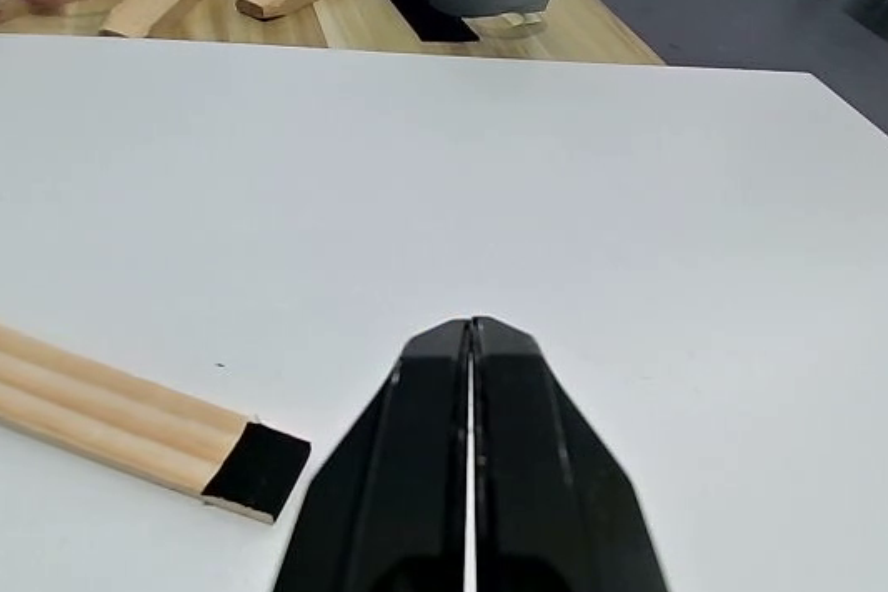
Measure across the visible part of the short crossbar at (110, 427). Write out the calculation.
Physical size ≈ 2.6 cm
Edge pixels: (98, 460), (129, 376)
Size in pixels = sqrt((129 - 98)^2 + (460 - 376)^2) = 90 px
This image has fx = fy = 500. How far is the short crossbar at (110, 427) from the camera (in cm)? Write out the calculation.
Distance = focal length * physical size / size in pixels = 500 * 2.6 / 90 = 14.4 cm
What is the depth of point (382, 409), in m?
0.073
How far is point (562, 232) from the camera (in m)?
0.255
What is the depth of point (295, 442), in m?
0.159
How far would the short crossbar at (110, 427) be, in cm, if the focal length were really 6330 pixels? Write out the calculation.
Distance = focal length * physical size / size in pixels = 6330 * 2.6 / 90 = 182.9 cm
